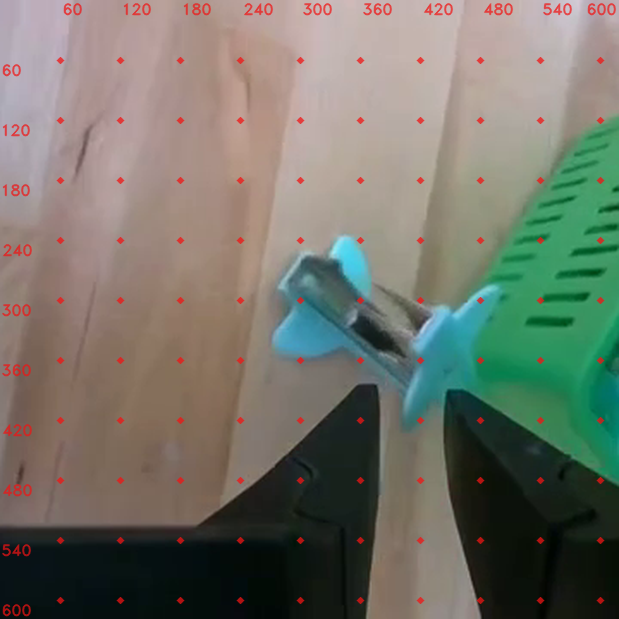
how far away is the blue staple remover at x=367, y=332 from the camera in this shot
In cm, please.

Its depth is about 12.5 cm.

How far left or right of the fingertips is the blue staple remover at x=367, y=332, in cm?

It comes to 0.9 cm left.

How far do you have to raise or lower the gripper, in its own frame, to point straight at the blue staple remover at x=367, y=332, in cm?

Moving 0.9 cm up aligns it.

